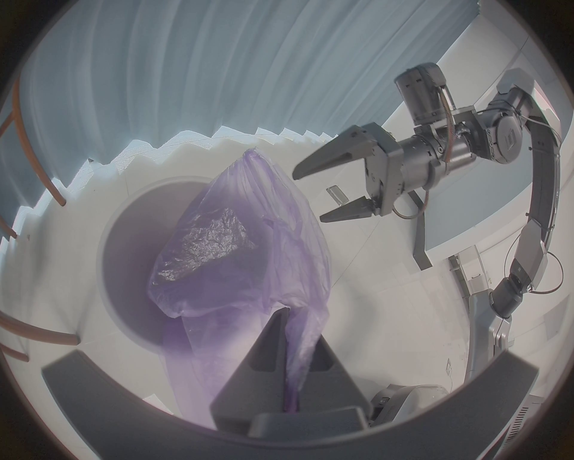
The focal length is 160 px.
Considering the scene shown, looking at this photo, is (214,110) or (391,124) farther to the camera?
(391,124)

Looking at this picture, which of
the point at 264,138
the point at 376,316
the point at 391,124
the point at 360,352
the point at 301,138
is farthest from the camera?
the point at 391,124

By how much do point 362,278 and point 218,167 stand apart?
723 mm

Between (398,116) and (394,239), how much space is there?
1.52 metres

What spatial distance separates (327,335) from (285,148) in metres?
0.88

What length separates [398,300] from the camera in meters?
0.62

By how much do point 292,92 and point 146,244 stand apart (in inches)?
33.07

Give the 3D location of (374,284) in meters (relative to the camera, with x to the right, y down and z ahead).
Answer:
(0.384, 0.235, 0.601)

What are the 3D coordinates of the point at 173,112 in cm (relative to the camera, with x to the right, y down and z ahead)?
(-39.8, -41.3, 38.3)

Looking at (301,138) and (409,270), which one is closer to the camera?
(409,270)

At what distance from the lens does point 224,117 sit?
1.858ft

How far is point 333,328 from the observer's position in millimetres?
428

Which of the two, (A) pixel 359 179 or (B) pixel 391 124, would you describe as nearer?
(A) pixel 359 179

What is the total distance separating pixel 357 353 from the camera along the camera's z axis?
41.1 cm

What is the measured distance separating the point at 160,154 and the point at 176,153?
0.06m

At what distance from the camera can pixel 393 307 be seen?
0.59 meters

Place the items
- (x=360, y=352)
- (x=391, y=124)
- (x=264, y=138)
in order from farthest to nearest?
1. (x=391, y=124)
2. (x=264, y=138)
3. (x=360, y=352)

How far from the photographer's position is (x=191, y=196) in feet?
0.72

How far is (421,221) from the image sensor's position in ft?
3.91

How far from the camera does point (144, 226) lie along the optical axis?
18.1cm

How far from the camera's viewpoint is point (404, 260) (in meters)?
0.81

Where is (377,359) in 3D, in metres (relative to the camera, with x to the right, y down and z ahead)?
(0.345, 0.488, 0.425)

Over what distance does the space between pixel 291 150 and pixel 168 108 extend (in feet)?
2.07
